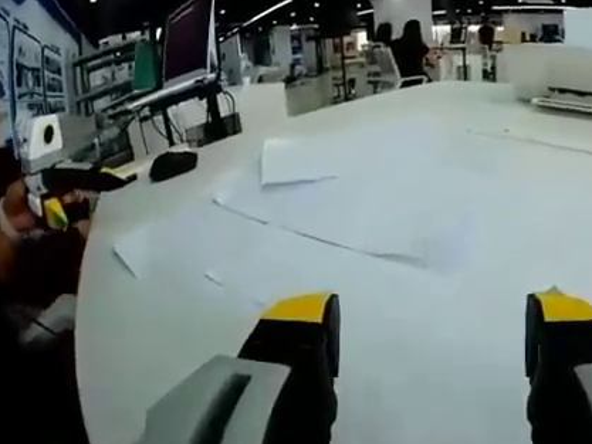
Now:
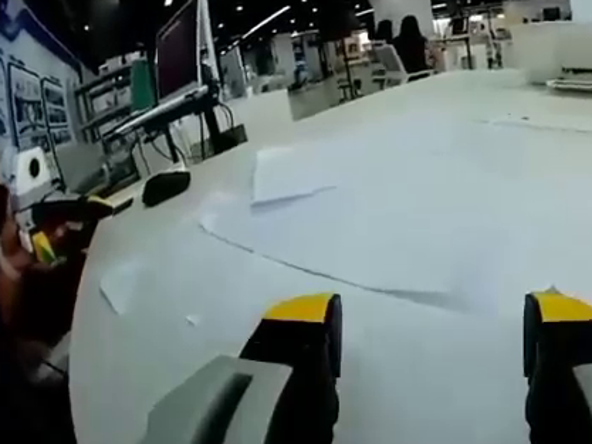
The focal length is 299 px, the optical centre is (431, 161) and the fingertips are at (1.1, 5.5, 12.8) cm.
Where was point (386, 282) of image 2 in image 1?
[381, 259]
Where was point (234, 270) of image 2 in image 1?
[250, 238]
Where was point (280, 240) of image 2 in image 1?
[291, 215]
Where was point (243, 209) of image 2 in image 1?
[254, 188]
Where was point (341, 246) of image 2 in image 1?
[345, 223]
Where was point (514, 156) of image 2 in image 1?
[494, 163]
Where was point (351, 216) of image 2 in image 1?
[353, 200]
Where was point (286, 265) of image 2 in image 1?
[298, 235]
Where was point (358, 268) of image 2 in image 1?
[359, 240]
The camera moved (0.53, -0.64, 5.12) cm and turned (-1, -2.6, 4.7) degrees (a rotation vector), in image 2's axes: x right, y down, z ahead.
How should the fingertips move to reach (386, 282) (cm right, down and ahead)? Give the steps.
In image 1: (381, 259)
Lens distortion: too large to triangulate
Depth by eye ≈ 16.0 cm
Right of the camera ≈ -2.5 cm
Down from the camera ≈ 7.0 cm
From the fingertips = (right, down, depth) − fingertips = (-2.5, 7.0, 16.0) − (1.1, 5.5, 12.8) = (-3.6, 1.5, 3.2) cm
Would closing now pinch that exact spot? no
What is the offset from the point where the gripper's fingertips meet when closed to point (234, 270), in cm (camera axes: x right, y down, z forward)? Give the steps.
In image 1: (250, 238)
Lens distortion: too large to triangulate
Depth by eye ≈ 17.6 cm
Right of the camera ≈ -14.6 cm
Down from the camera ≈ 8.1 cm
From the fingertips = (right, down, depth) − fingertips = (-14.6, 8.1, 17.6) − (1.1, 5.5, 12.8) = (-15.7, 2.6, 4.8) cm
Would closing now pinch that exact spot? no
